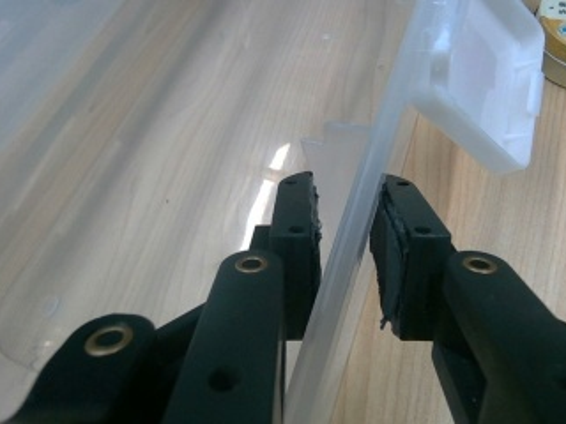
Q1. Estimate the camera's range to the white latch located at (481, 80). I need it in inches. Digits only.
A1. 4.9

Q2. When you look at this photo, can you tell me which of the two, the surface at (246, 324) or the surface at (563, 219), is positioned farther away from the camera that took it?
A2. surface at (563, 219)

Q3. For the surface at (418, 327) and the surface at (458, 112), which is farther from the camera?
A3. surface at (458, 112)

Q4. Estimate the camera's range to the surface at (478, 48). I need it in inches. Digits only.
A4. 5.0

